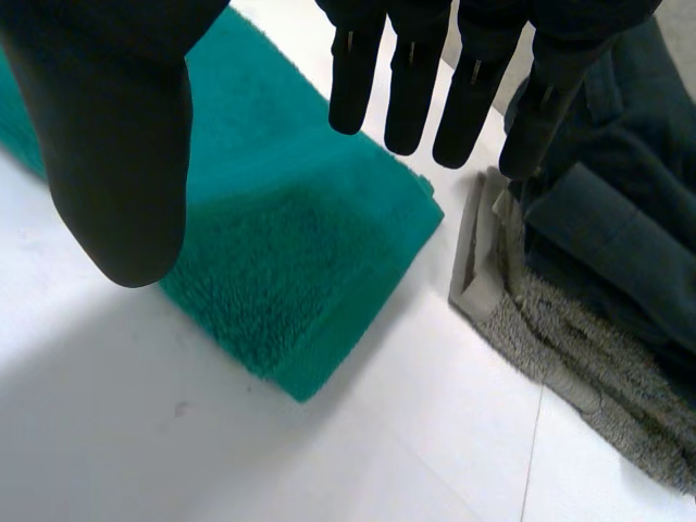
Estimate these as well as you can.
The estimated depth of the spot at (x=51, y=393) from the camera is 120 mm.
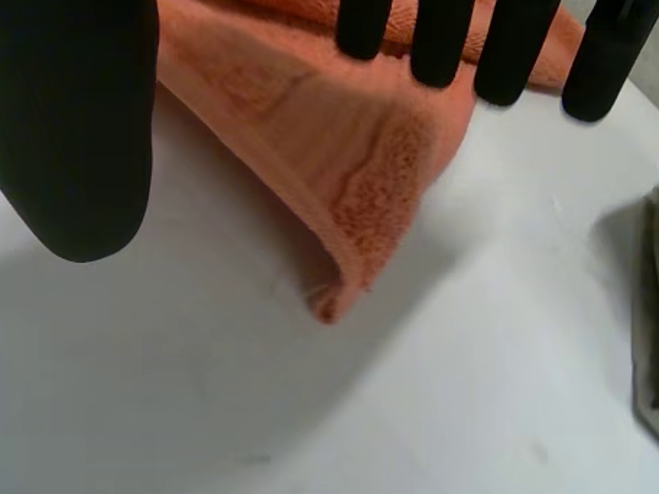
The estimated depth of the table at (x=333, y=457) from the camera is 138 mm.
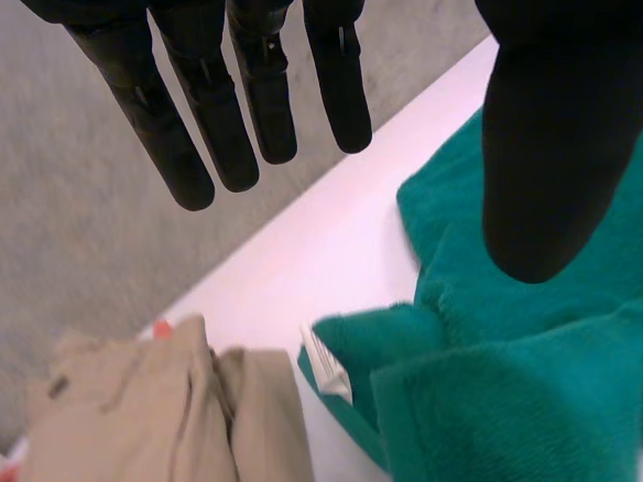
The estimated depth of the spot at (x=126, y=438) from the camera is 267 mm.
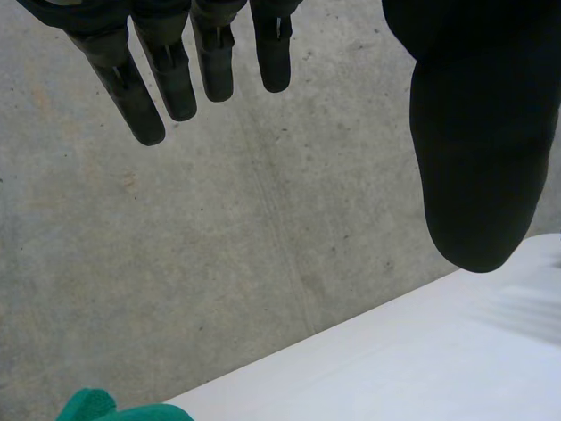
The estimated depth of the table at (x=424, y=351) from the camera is 509 mm.
